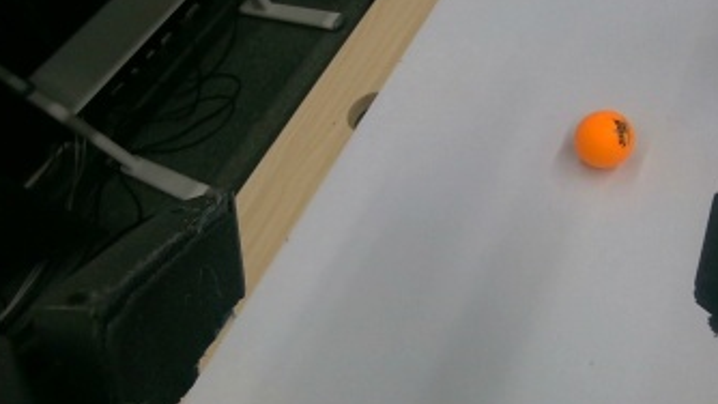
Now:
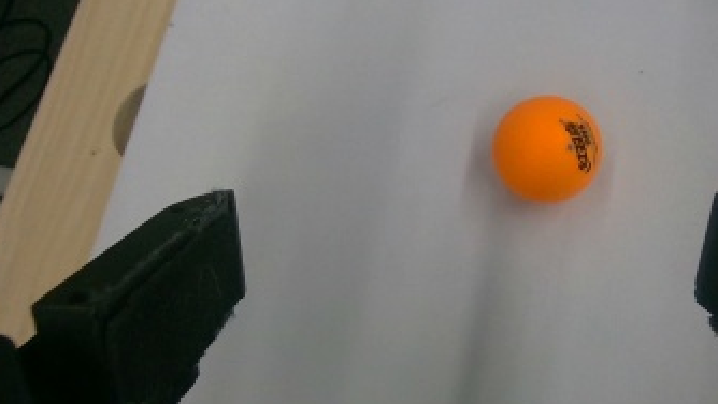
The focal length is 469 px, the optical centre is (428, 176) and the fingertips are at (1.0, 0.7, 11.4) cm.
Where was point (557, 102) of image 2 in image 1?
[611, 112]
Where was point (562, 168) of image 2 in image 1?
[609, 143]
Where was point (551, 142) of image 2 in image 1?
[605, 129]
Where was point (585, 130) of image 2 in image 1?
[625, 125]
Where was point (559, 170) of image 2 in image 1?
[608, 144]
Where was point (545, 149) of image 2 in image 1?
[601, 131]
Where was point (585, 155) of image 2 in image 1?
[623, 136]
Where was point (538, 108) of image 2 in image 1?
[601, 114]
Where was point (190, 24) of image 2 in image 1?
[410, 62]
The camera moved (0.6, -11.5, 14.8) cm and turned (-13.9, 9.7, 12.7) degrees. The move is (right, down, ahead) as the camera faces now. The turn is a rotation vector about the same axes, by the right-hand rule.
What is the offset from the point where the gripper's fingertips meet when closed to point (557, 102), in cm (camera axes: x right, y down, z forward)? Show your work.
Match in image 1: (611, 112)
Lens distortion: small
Corrected for the turn = (611, 112) rotated by (13.9, -9.7, -12.7) degrees = (503, -36)
Disparity in y = -36 − 102 = -138 px
Pixels from centre = -36 − 176 = -212 px
Depth = (focal length × move down − pixels from centre × move ahead) / disparity = (469 × (-11.5) − (-212) × 14.8) / (-138) = (-5393.5 − (-3137.6)) / (-138) = -2255.9 / (-138) = 16.3 cm
Right of the camera = (x − centre x) × depth / focal length = (557 − 428) × 16.3 / 469 = 4.5 cm
Down from the camera = (y − centre y) × depth / focal length = (102 − 176) × 16.3 / 469 = -2.6 cm
Offset = (right, down, depth) − fingertips = (4.5, -2.6, 16.3) − (1.0, 0.7, 11.4) = (3.5, -3.3, 4.9) cm
Between the fingers? no
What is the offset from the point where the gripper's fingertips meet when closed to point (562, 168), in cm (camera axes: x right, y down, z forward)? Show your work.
Match in image 1: (609, 143)
Lens distortion: small
Corrected for the turn = (609, 143) rotated by (13.9, -9.7, -12.7) degrees = (506, -2)
Disparity in y = -2 − 168 = -170 px
Pixels from centre = -2 − 176 = -178 px
Depth = (focal length × move down − pixels from centre × move ahead) / disparity = (469 × (-11.5) − (-178) × 14.8) / (-170) = (-5393.5 − (-2634.4)) / (-170) = -2759.1 / (-170) = 16.2 cm
Right of the camera = (x − centre x) × depth / focal length = (562 − 428) × 16.2 / 469 = 4.6 cm
Down from the camera = (y − centre y) × depth / focal length = (168 − 176) × 16.2 / 469 = -0.3 cm
Offset = (right, down, depth) − fingertips = (4.6, -0.3, 16.2) − (1.0, 0.7, 11.4) = (3.6, -1.0, 4.8) cm
Between the fingers? no
